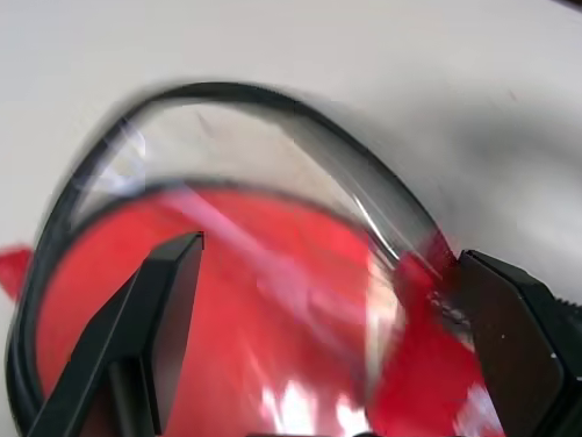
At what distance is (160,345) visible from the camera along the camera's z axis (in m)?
0.087

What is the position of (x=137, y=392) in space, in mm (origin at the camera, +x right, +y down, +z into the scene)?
(-28, 32, 82)

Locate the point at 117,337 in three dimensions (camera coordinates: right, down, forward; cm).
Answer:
(-3.1, 2.1, 8.1)

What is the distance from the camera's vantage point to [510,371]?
0.097m

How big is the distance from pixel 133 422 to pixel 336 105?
1.053ft

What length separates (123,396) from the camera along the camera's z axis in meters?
0.081

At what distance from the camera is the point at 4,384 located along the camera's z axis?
7.50 inches

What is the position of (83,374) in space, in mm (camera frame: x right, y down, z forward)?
(-34, 25, 73)

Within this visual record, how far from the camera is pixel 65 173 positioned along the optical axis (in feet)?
0.879

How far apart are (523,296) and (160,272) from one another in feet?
0.257

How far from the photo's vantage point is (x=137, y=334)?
8.2 centimetres

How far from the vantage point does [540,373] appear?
85 mm

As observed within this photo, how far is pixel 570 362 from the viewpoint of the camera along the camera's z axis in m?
0.080

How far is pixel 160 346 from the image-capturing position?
87 mm
